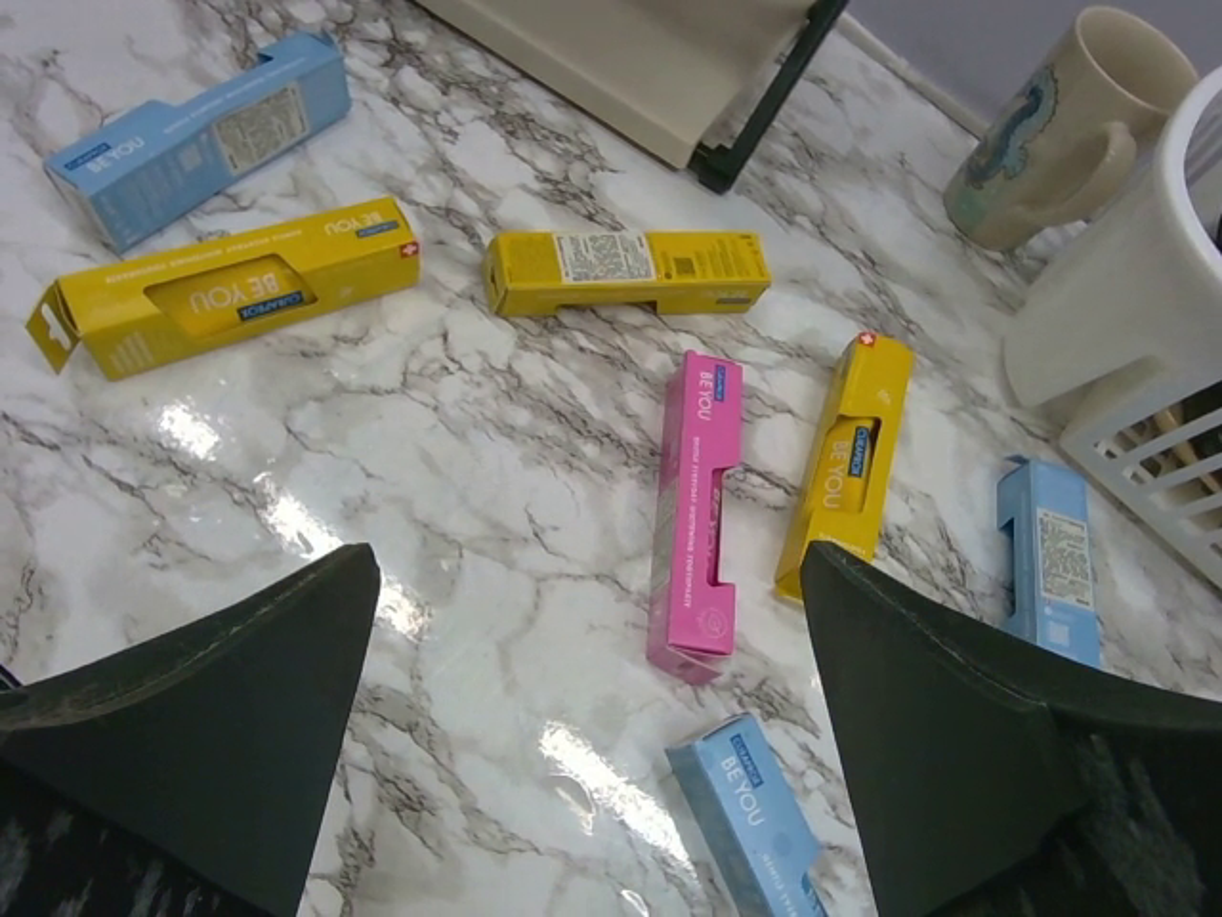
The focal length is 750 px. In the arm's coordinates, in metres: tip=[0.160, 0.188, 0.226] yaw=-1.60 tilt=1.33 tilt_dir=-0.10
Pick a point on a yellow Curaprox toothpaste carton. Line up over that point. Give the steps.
Yellow Curaprox toothpaste carton: pixel (142, 314)
Spot straight below the gripper: (483, 712)
Gap right in the image ≈ -0.166 m
Gap up in the image ≈ 0.160 m
Image right, in the arm's axes = (cos(yaw), sin(yaw)) = (cos(-1.60), sin(-1.60)) = (-0.029, -1.000)
Image up, in the arm's axes = (-sin(yaw), cos(yaw)) = (1.000, -0.029)
Move = gap right · image right + gap up · image up = -0.166 · (-0.029, -1.000) + 0.160 · (1.000, -0.029) = (0.165, 0.161) m
Goal = tip + move = (0.160, 0.188) + (0.165, 0.161) = (0.325, 0.349) m
Length of the move = √(0.165² + 0.161²) = 0.231 m
Lined up already (within 0.02 m)? 0.231 ≥ 0.02, so no
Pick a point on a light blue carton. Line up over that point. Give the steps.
Light blue carton: pixel (163, 157)
Spot straight below the gripper: (483, 712)
Gap right in the image ≈ -0.179 m
Gap up in the image ≈ 0.253 m
Image right, in the arm's axes = (cos(yaw), sin(yaw)) = (cos(-1.60), sin(-1.60)) = (-0.029, -1.000)
Image up, in the arm's axes = (-sin(yaw), cos(yaw)) = (1.000, -0.029)
Move = gap right · image right + gap up · image up = -0.179 · (-0.029, -1.000) + 0.253 · (1.000, -0.029) = (0.258, 0.172) m
Goal = tip + move = (0.160, 0.188) + (0.258, 0.172) = (0.418, 0.360) m
Length of the move = √(0.258² + 0.172²) = 0.310 m
Lined up already (within 0.02 m)? 0.310 ≥ 0.02, so no
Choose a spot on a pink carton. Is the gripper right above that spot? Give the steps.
Pink carton: pixel (701, 430)
Spot straight below the gripper: (483, 712)
Gap right in the image ≈ 0.098 m
Gap up in the image ≈ 0.135 m
Image right, in the arm's axes = (cos(yaw), sin(yaw)) = (cos(-1.60), sin(-1.60)) = (-0.029, -1.000)
Image up, in the arm's axes = (-sin(yaw), cos(yaw)) = (1.000, -0.029)
Move = gap right · image right + gap up · image up = 0.098 · (-0.029, -1.000) + 0.135 · (1.000, -0.029) = (0.132, -0.102) m
Goal = tip + move = (0.160, 0.188) + (0.132, -0.102) = (0.292, 0.086) m
Length of the move = √(0.132² + (-0.102)²) = 0.167 m
Lined up (within 0.02 m)? 0.167 ≥ 0.02, so no
